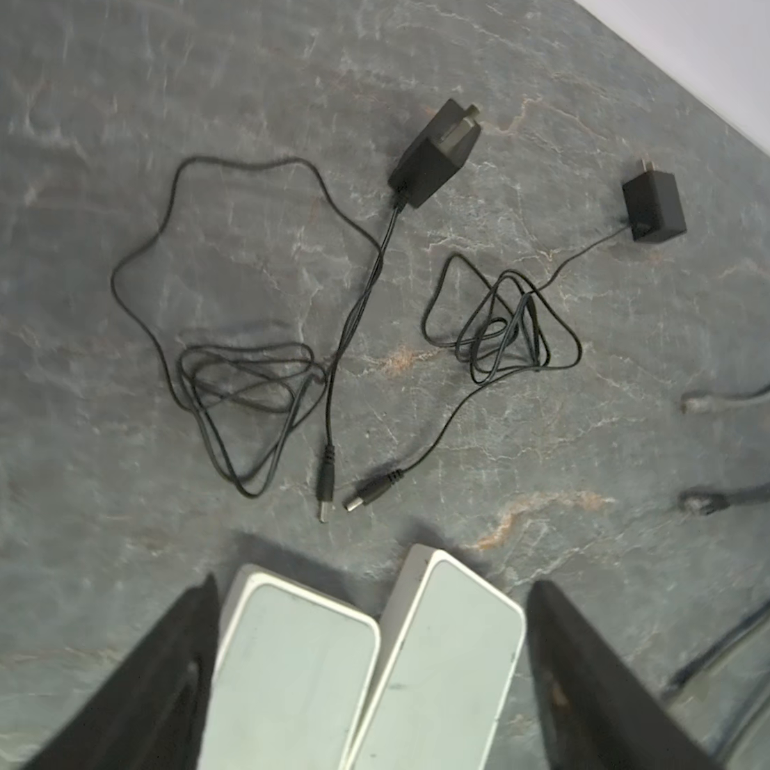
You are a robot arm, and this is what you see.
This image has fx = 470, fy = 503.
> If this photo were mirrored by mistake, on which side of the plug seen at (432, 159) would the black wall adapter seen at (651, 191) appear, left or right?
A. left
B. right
A
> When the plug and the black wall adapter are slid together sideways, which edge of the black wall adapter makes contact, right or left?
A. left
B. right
A
